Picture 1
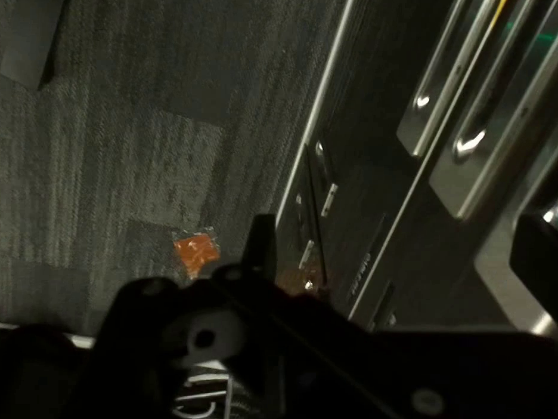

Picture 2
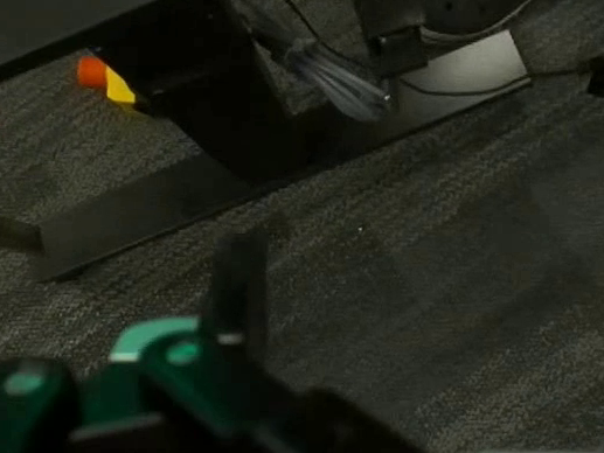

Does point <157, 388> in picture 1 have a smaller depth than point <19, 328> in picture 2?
yes
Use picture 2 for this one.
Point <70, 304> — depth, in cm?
119.4
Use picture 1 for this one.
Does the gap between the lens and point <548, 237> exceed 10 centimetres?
yes
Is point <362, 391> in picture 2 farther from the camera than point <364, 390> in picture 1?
yes
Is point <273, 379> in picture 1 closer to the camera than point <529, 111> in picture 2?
yes
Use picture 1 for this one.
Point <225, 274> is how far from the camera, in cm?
11.5
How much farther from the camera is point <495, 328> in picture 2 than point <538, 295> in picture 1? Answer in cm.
101.0
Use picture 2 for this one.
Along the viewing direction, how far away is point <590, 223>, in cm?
115.2
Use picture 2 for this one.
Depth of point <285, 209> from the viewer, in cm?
121.1
